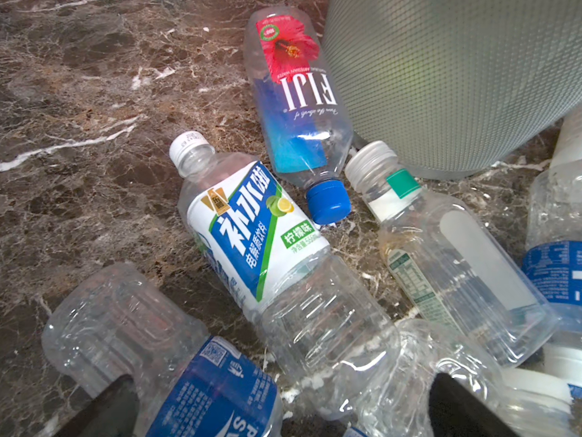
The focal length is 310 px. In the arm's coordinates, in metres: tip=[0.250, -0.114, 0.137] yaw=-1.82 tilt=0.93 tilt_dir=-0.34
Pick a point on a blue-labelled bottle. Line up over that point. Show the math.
Blue-labelled bottle: pixel (216, 405)
Where the gripper would land: (259, 386)
Gap right in the picture ≈ -0.021 m
Gap up in the picture ≈ -0.007 m
Picture right, in the arm's axes = (cos(yaw), sin(yaw)) = (cos(-1.82), sin(-1.82)) = (-0.247, -0.969)
Picture up, in the arm's axes = (-sin(yaw), cos(yaw)) = (0.969, -0.247)
Move = gap right * picture right + gap up * picture up = -0.021 * (-0.247, -0.969) + (-0.007) * (0.969, -0.247) = (-0.002, 0.022) m
New position = tip + move = (0.250, -0.114) + (-0.002, 0.022) = (0.248, -0.092) m
Length of the move = sqrt((-0.002)^2 + 0.022^2) = 0.022 m
Lined up before the move (within 0.02 m)? 0.022 >= 0.02, so no
